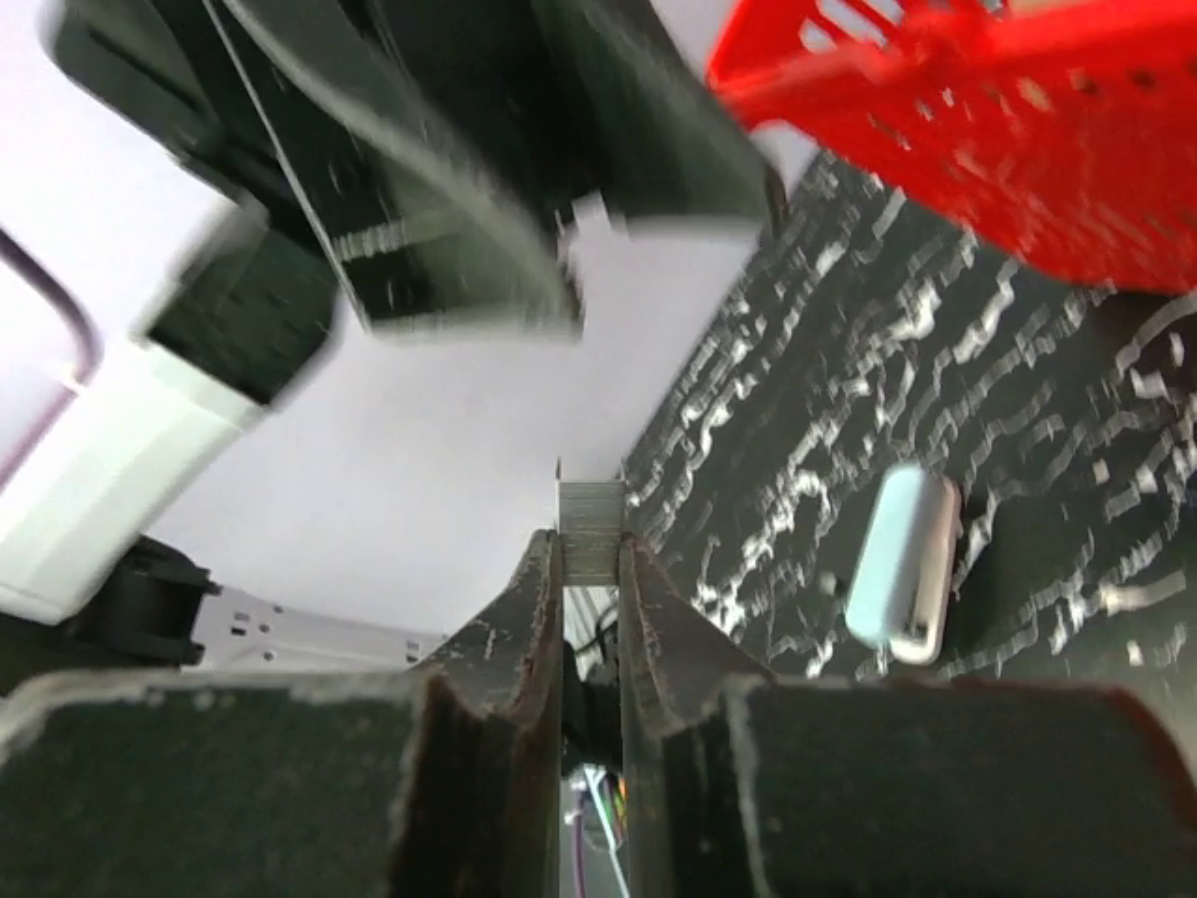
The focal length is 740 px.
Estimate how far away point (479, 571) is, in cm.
85.6
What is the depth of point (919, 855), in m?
0.029
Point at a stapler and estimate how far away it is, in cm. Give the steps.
Position in the image: (900, 590)
Opposite edges: (861, 556), (950, 570)
Apparent size = √((950 − 861)² + (570 − 556)²) = 90 px
Actual size ≈ 5.0 cm
Depth = focal length × actual size / apparent size = 740 × 5.0 / 90 = 41.1 cm
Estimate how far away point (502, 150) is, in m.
0.192
